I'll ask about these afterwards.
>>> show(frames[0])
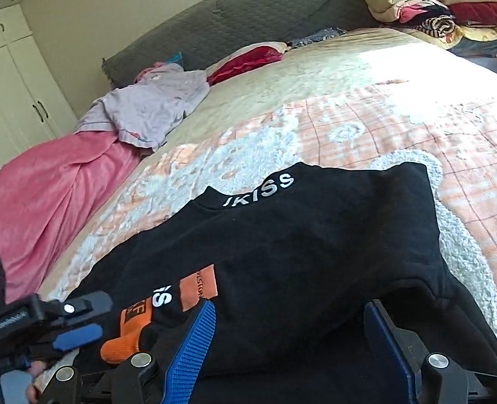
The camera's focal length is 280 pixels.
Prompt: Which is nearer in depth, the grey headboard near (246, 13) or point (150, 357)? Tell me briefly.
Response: Point (150, 357), it seems.

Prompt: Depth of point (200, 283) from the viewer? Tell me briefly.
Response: Roughly 26.5 cm.

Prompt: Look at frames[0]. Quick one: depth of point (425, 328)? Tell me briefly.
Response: 13.7 cm or so.

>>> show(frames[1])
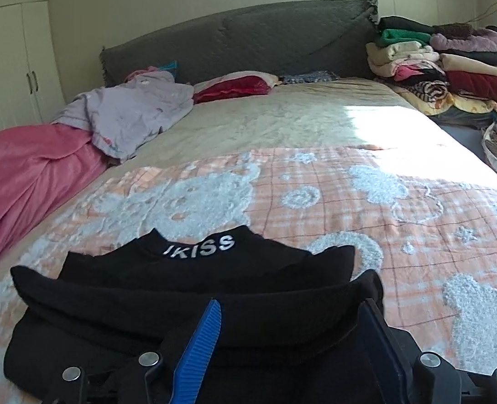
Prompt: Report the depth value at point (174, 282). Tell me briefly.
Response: 30.1 cm or so.

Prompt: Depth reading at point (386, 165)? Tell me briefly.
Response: Roughly 48.6 cm.

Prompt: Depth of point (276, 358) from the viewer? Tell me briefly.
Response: 18.0 cm, roughly.

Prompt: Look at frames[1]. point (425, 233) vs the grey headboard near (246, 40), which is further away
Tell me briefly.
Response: That's the grey headboard near (246, 40).

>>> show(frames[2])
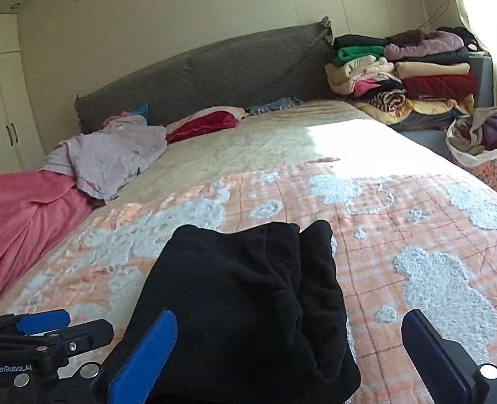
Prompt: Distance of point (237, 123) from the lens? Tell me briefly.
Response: The camera is 153.0 cm from point (237, 123).

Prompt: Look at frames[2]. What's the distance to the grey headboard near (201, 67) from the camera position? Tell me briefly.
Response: That's 192.9 cm.

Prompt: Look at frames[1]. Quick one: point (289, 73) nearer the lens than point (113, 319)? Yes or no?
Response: No.

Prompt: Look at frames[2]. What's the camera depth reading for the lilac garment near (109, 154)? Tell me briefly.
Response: 106.7 cm, roughly.

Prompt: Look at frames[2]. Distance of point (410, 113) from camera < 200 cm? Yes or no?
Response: Yes.

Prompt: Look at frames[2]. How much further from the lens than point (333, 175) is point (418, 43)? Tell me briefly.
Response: 73.4 cm.

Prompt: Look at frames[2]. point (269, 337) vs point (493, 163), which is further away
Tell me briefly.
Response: Point (493, 163) is the farther one.

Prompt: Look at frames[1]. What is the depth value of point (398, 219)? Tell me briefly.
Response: I'd say 33.7 cm.

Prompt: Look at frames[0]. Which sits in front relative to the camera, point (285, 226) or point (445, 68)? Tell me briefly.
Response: The closer one is point (285, 226).

